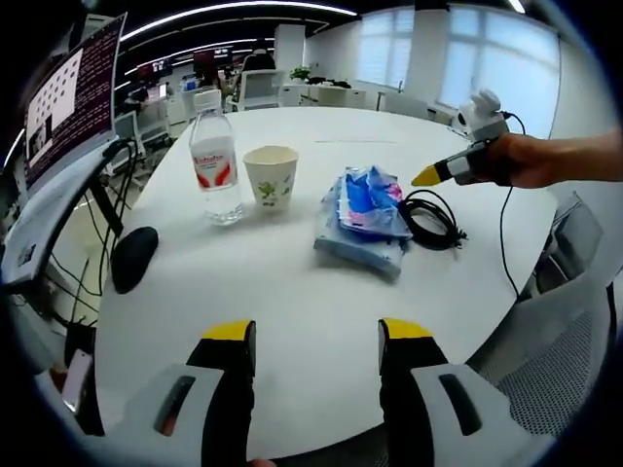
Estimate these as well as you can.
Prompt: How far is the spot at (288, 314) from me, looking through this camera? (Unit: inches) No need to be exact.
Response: The camera is 7 inches from the spot at (288, 314).

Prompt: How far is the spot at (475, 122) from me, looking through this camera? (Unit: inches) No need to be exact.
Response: The camera is 7 inches from the spot at (475, 122).

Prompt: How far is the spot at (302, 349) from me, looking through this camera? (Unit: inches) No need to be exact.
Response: The camera is 6 inches from the spot at (302, 349).

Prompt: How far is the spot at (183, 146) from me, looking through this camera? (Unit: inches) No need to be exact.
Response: The camera is 20 inches from the spot at (183, 146).

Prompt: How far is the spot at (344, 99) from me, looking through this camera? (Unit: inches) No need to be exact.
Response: The camera is 115 inches from the spot at (344, 99).

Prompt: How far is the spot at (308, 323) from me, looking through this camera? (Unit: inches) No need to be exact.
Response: The camera is 7 inches from the spot at (308, 323).

